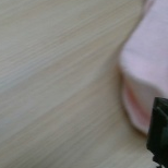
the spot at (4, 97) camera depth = 5.8 inches.
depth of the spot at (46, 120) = 5.9 inches.
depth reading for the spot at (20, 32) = 6.9 inches.
